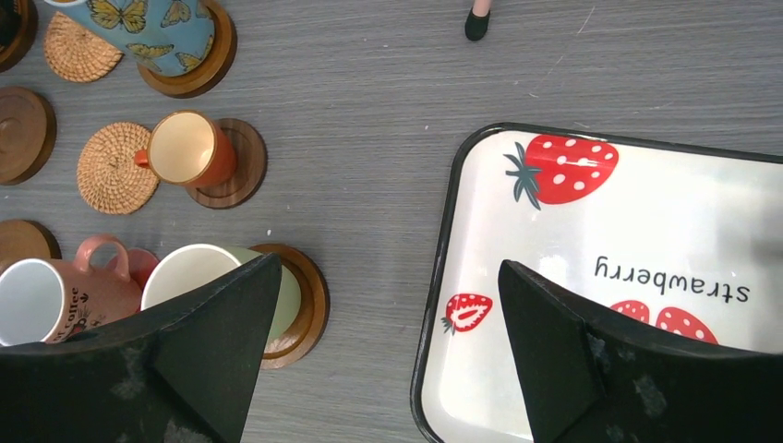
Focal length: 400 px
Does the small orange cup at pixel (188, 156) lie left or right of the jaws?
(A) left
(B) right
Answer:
(A)
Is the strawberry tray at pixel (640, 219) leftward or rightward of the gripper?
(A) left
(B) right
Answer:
(B)
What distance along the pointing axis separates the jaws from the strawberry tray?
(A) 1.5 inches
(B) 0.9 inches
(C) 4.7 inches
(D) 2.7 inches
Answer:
(C)
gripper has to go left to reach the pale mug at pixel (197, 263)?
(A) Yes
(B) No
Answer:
(A)
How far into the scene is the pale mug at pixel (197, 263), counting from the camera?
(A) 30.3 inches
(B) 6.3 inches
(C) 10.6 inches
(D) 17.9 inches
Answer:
(C)
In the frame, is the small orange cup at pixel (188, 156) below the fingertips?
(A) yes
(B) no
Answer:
(B)
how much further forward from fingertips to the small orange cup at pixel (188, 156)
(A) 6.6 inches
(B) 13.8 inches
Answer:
(A)
